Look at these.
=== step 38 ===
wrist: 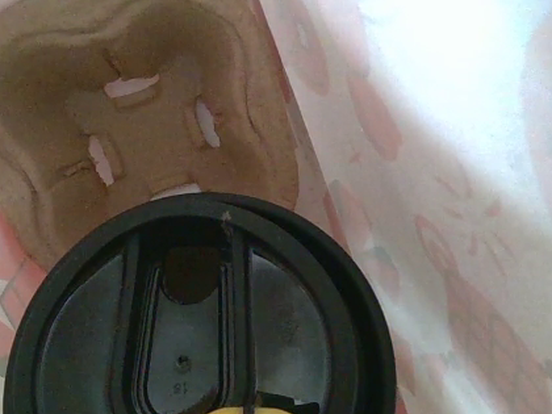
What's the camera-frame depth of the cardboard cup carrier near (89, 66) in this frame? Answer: Approximately 18.8 cm.
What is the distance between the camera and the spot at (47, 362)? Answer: Approximately 10.8 cm.
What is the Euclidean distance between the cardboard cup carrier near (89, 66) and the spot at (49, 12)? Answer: Approximately 2.4 cm.
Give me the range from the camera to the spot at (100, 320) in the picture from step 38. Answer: Approximately 11.3 cm.
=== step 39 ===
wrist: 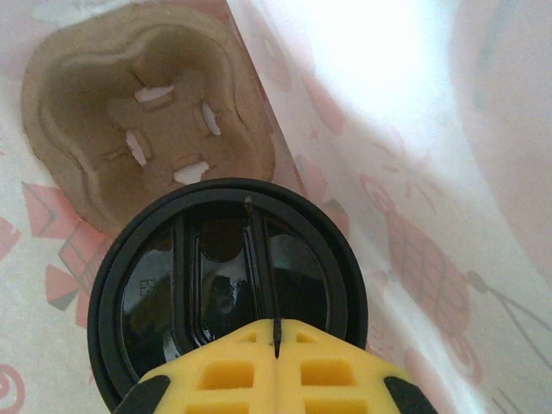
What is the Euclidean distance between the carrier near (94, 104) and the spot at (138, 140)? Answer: Approximately 2.8 cm.
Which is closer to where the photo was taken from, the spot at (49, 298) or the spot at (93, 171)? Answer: The spot at (49, 298).
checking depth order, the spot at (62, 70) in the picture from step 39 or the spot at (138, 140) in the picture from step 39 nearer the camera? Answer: The spot at (62, 70) in the picture from step 39.
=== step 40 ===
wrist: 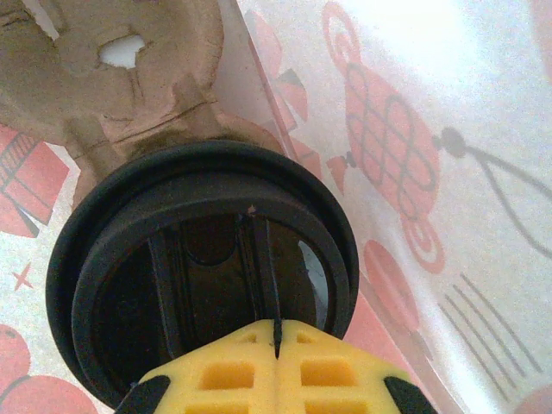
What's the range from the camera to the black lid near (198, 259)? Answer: Approximately 10.6 cm.
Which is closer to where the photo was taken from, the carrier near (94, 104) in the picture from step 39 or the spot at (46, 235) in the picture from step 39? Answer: The spot at (46, 235) in the picture from step 39.
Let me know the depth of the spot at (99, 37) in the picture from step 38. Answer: Approximately 17.7 cm.
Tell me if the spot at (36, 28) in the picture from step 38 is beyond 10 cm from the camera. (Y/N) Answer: Y.
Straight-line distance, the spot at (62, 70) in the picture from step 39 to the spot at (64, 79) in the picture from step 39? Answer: Approximately 0.4 cm.
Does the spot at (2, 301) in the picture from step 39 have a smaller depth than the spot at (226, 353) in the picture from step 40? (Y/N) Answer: N.
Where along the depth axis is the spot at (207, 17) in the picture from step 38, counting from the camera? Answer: Approximately 17.9 cm.
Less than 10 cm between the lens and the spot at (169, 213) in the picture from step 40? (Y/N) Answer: Y.
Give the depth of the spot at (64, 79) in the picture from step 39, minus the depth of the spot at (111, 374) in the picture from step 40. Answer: 5.6 cm.
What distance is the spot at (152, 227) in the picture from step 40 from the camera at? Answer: Approximately 8.3 cm.
